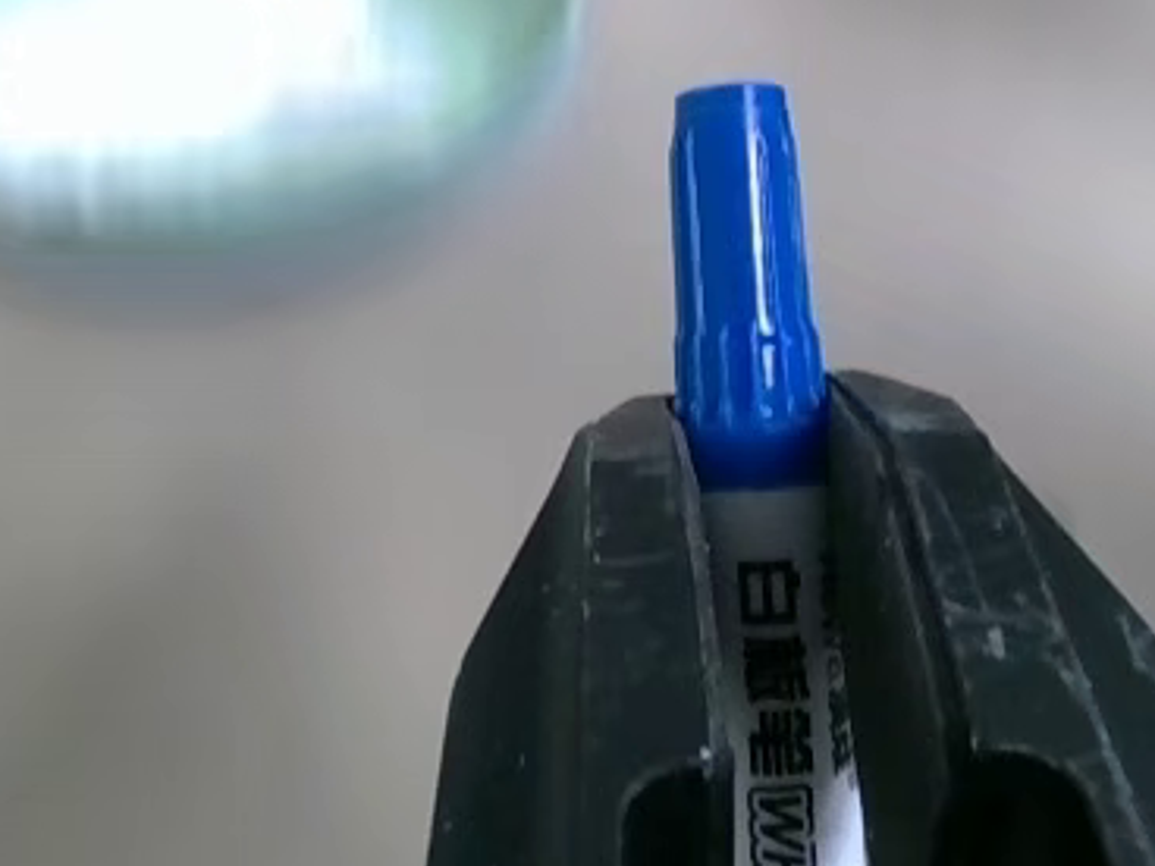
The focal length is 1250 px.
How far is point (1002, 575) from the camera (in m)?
0.068
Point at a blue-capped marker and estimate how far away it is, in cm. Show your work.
Location: (745, 340)
Endpoints: (677, 287), (808, 284)
Apparent span = √((808 - 677)² + (287 - 284)²) = 131 px
True span ≈ 1.0 cm
Depth = focal length × true span / apparent span = 1250 × 1.0 / 131 = 9.5 cm
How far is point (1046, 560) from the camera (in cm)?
7.0
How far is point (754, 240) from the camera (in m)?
0.099
